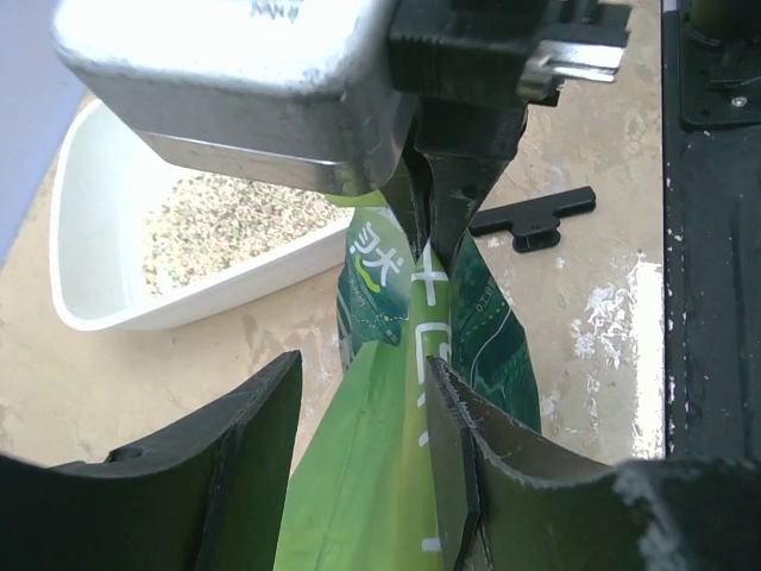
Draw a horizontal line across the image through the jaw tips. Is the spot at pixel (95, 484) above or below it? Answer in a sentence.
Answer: In the image, the spot at pixel (95, 484) is below the jaw tips.
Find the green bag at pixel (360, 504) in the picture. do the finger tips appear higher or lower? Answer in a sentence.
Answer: The finger tips are higher in the picture.
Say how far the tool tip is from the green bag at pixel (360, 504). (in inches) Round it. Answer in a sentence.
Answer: The separation between the fingertips and the green bag at pixel (360, 504) measures 3 inches.
